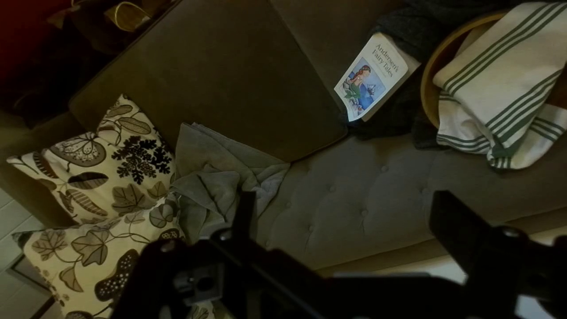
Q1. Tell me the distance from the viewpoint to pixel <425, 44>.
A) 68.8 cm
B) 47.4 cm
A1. A

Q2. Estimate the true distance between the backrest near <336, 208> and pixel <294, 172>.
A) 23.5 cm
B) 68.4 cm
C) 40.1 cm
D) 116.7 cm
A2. A

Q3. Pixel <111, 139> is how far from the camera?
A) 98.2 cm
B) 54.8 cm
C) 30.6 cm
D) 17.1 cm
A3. A

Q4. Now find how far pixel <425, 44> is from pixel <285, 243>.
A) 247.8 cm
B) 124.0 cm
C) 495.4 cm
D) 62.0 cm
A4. D

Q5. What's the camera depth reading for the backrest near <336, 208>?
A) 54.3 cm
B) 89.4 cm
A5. B

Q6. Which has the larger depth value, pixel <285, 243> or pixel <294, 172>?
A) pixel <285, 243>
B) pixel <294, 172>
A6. B

